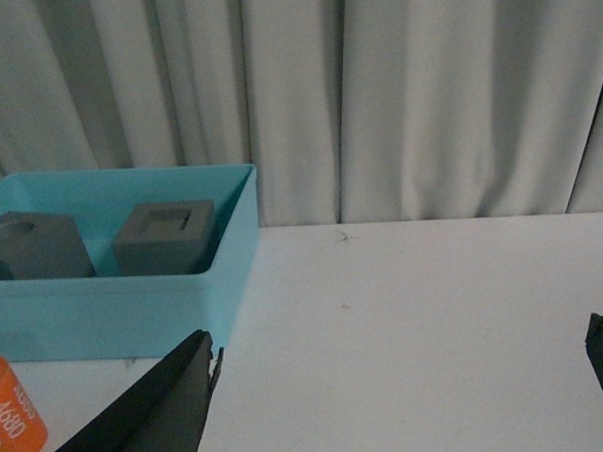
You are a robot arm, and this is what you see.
How far sideways must you move the gripper to be aligned with the blue box at (185, 305) (centimeters)? A rough figure will do.
Answer: left 15
How far must the end effector travel sideways and vertically to aim directly at the orange cylinder at (6, 425) (centimeters)? A rough figure will do.
Answer: left 25 / down 22
How far ahead along the tool axis is the orange cylinder at (6, 425) from the TCP (centimeters)? A rough figure will do. Digits only.
Answer: 14
